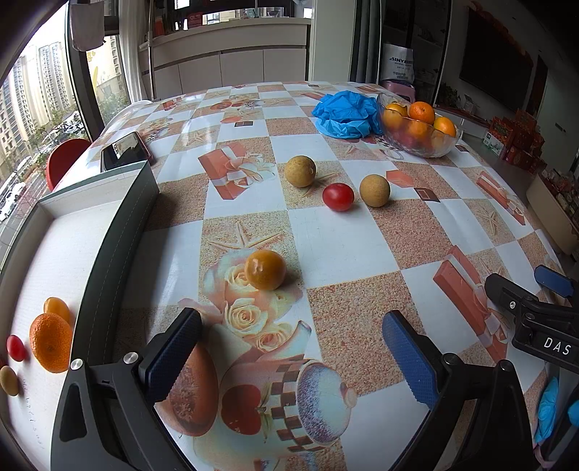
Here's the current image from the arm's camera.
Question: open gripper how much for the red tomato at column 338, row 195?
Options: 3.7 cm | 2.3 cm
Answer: 2.3 cm

